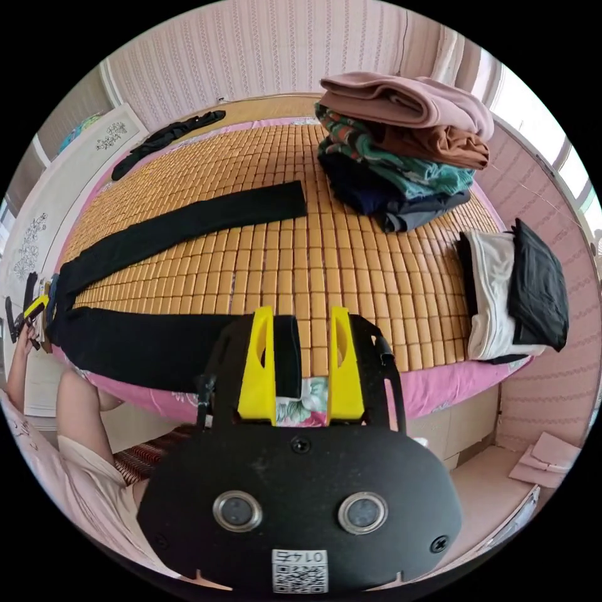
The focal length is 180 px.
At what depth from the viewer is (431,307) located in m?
0.29

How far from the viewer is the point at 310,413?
0.26 m

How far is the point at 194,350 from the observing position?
0.903 feet

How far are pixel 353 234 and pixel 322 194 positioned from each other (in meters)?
0.15

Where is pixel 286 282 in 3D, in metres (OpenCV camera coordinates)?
(-0.027, -0.043, 0.313)

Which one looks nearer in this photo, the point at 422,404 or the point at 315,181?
the point at 422,404

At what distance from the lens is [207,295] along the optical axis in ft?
1.01

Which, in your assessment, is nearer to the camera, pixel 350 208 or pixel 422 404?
pixel 422 404

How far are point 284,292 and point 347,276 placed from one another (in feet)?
0.39

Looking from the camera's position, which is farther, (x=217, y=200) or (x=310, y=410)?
(x=217, y=200)

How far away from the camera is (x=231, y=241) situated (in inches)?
13.46

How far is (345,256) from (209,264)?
0.28 m

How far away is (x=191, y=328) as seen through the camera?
0.29 metres

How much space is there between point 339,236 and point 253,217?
0.19m

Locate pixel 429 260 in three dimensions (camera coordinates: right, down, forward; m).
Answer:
(0.284, -0.102, 0.322)

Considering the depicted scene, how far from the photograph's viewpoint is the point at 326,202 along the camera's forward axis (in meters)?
0.37

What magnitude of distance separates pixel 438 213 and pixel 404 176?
0.530 feet

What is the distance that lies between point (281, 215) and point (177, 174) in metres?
0.55

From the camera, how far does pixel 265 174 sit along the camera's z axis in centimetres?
41.7

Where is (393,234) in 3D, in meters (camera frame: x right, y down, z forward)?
(0.207, -0.162, 0.344)

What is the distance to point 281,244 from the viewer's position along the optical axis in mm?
337
